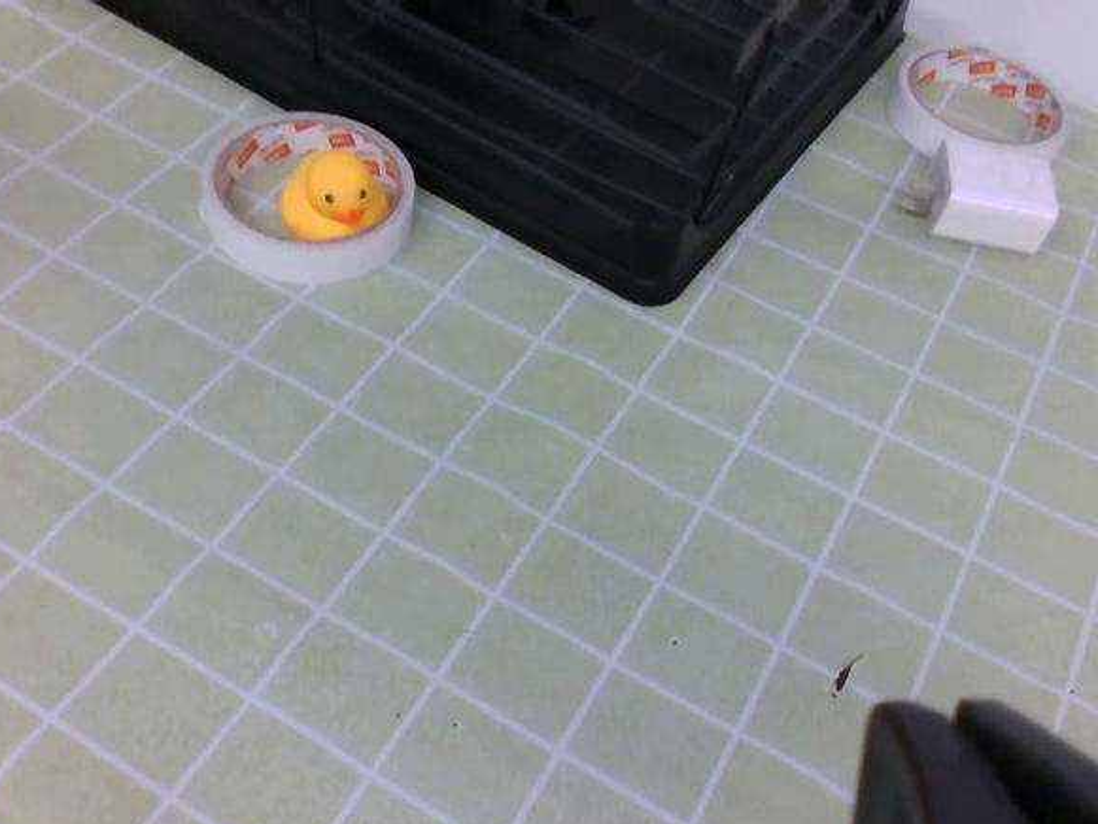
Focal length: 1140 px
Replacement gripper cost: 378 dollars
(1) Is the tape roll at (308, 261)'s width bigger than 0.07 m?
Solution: yes
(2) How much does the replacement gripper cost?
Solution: The replacement gripper costs 378 dollars.
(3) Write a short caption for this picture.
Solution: Yellow duck resting inside a tape roll
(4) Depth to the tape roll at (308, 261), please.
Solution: 0.495 m
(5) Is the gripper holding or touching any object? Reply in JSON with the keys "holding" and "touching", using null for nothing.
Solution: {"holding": null, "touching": null}
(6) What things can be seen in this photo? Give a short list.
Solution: Rubber duck, two tape rolls, black rack, white plug adapter, dark gripper tip
